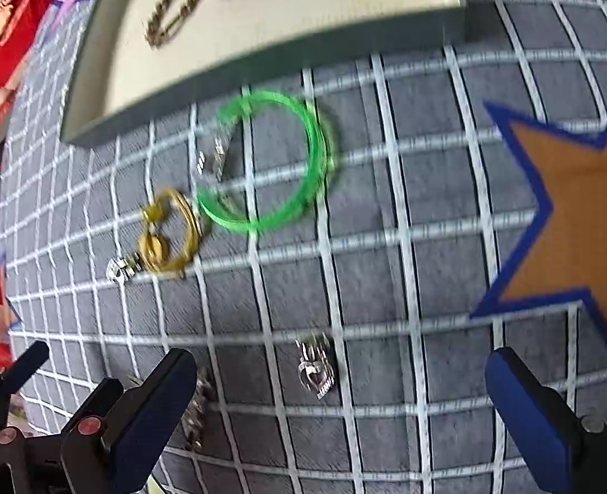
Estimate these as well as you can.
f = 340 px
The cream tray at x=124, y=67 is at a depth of 233 mm.
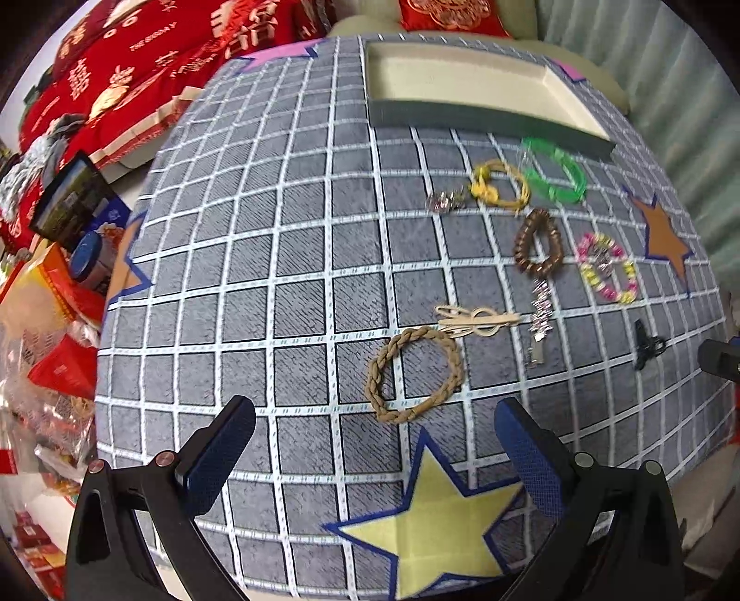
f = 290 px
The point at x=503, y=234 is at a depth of 189 mm.
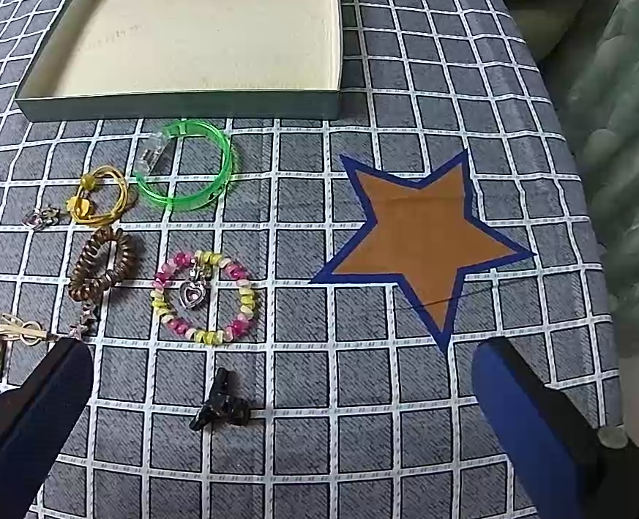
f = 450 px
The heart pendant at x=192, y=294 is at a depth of 294 mm.
